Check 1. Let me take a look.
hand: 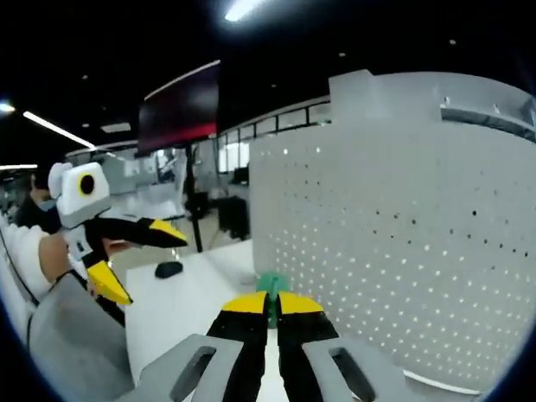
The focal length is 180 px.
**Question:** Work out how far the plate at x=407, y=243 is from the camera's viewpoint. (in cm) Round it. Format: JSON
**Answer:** {"result_cm": 17}

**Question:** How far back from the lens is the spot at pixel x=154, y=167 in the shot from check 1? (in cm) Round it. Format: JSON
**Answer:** {"result_cm": 470}

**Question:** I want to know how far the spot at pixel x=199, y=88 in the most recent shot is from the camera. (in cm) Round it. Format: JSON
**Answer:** {"result_cm": 62}

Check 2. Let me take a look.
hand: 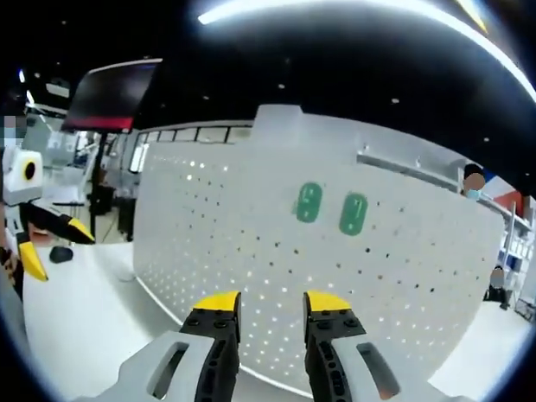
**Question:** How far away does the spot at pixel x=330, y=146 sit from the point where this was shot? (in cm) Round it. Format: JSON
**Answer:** {"result_cm": 253}

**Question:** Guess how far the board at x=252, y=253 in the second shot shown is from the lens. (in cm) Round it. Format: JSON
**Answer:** {"result_cm": 23}

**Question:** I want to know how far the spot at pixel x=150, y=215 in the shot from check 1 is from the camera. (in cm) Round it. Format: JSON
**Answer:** {"result_cm": 76}

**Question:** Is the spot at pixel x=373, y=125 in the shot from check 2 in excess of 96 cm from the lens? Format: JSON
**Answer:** {"result": true}

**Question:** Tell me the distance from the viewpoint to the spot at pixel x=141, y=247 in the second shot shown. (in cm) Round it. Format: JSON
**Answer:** {"result_cm": 37}

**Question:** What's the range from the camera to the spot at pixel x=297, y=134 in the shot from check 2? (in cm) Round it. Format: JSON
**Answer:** {"result_cm": 269}

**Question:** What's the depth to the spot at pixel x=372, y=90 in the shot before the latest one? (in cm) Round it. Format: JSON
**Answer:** {"result_cm": 199}

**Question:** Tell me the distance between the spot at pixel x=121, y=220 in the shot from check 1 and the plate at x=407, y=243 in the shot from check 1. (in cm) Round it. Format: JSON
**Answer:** {"result_cm": 35}

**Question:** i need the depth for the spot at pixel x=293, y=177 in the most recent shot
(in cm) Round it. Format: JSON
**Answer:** {"result_cm": 21}

